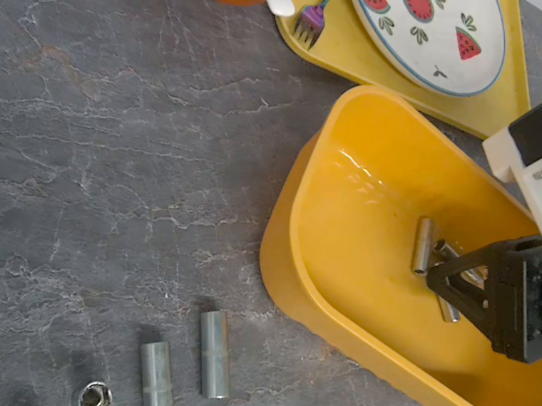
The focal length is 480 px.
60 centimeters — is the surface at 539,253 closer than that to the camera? Yep.
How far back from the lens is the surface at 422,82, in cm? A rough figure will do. It's about 43 centimeters away.
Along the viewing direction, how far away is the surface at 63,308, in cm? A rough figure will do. Somewhere near 26 centimeters.
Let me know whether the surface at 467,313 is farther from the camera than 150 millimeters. Yep.
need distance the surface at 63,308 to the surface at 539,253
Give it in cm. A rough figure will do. ~28 centimeters
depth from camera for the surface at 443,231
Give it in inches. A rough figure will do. I'd estimate 16 inches.
